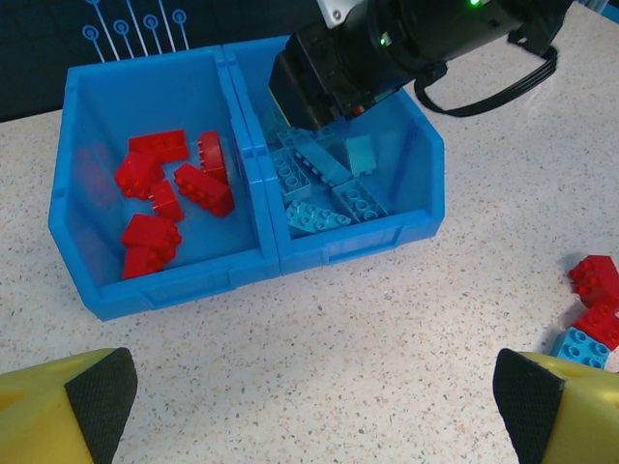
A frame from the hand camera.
**Pick the farther one: the spot at (407,277) or the blue tray near (193,275). Answer in a sentence.**
It would be the spot at (407,277).

**how far is it the spot at (430,225) to the spot at (247,423)
Tell me briefly.**
Best guess: 8.9 inches.

**what depth is the spot at (247,423) at
Answer in a sentence.**
The spot at (247,423) sits about 11.3 inches away.

**From where the camera sits, does the spot at (472,376) lie nearer than the spot at (179,58)? Write 1 for yes and 0 for no.**
1

**Between the spot at (472,376) and the blue tray near (193,275), how far is it? Answer in a sentence.**
It's about 9.5 inches.

**how far is it the spot at (236,130) to the spot at (179,58)
Tell me briefly.**
Looks like 5.3 inches.

